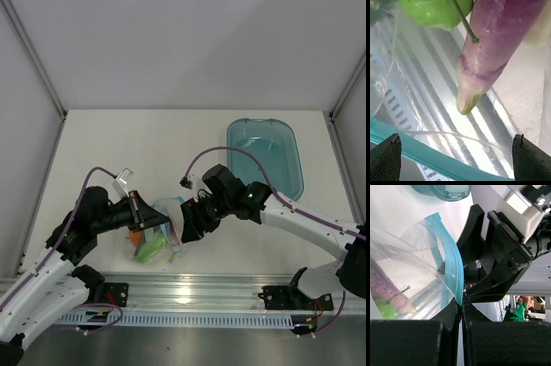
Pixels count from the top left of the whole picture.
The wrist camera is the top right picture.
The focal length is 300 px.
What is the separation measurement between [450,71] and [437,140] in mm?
91

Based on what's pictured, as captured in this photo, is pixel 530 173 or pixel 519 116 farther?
pixel 519 116

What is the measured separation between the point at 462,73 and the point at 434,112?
15.8 cm

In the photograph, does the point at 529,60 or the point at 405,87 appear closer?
the point at 529,60

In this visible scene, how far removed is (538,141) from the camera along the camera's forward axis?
30.1 centimetres

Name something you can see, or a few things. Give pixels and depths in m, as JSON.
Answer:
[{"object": "stalk", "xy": [461, 15], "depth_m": 0.196}]

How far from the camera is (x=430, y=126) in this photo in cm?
38.1

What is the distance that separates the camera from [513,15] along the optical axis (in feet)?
0.60

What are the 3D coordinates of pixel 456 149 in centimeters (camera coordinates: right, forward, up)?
(-0.5, 36.4, -7.2)

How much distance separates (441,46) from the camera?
35.1 centimetres

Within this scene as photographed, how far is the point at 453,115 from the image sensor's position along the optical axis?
0.36m

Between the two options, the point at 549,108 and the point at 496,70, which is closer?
the point at 496,70

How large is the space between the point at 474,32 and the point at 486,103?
0.14 meters

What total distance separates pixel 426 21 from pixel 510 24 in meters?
0.05

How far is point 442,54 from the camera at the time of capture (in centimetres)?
35.2

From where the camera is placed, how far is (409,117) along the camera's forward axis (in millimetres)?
400

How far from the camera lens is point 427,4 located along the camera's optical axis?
0.621 ft

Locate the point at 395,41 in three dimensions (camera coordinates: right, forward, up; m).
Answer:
(-0.083, 0.390, 0.062)
